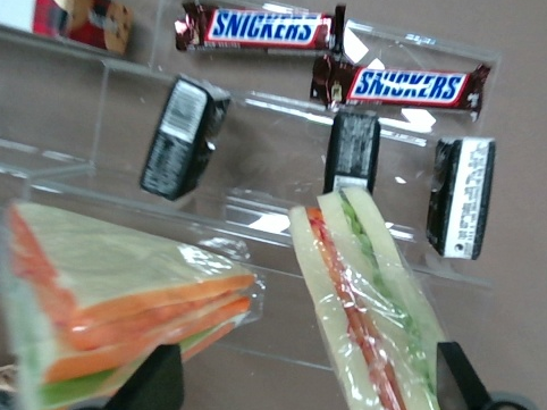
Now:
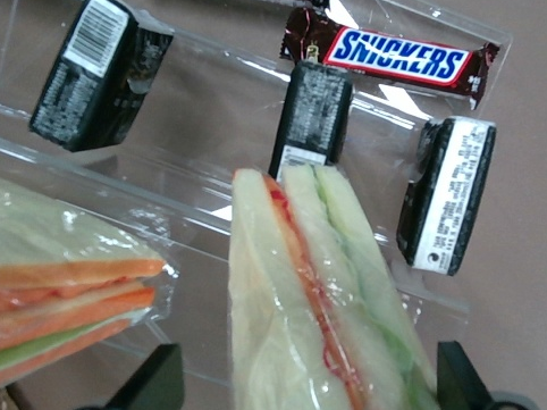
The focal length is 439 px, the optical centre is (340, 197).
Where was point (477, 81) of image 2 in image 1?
[475, 97]
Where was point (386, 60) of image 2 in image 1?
[398, 91]
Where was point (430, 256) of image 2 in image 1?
[456, 246]
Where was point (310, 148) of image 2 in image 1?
[354, 175]
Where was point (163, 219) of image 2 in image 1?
[243, 243]
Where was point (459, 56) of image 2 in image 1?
[457, 79]
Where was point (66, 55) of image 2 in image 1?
[162, 128]
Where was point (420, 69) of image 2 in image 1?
[427, 94]
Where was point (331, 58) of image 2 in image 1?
[353, 94]
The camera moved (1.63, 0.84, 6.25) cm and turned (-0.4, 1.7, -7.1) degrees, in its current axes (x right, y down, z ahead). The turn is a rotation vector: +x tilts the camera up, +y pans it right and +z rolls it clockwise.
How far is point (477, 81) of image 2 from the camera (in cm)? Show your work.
Match in image 1: (475, 97)
Lens distortion: small
Without the rotation = (475, 97) rotated by (0.4, -1.7, 7.1) degrees = (472, 111)
Shift in y = 111 − 81 = 30 px
Pixels from centre = 111 − 197 = -86 px
Depth = (focal length × move down − pixels from centre × move ahead) ÷ shift = (439 × 0.84 − (-86) × 6.25) ÷ 30 = (368.76 − (-537.5)) ÷ 30 = 906.26 ÷ 30 = 30.2 cm
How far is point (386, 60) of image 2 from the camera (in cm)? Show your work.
Match in image 1: (398, 91)
Lens distortion: small
Without the rotation = (398, 91) rotated by (0.4, -1.7, 7.1) degrees = (398, 95)
Shift in y = 95 − 60 = 35 px
Pixels from centre = 95 − 197 = -102 px
Depth = (focal length × move down − pixels from centre × move ahead) ÷ shift = (439 × 0.84 − (-102) × 6.25) ÷ 35 = (368.76 − (-637.5)) ÷ 35 = 1006.26 ÷ 35 = 28.8 cm
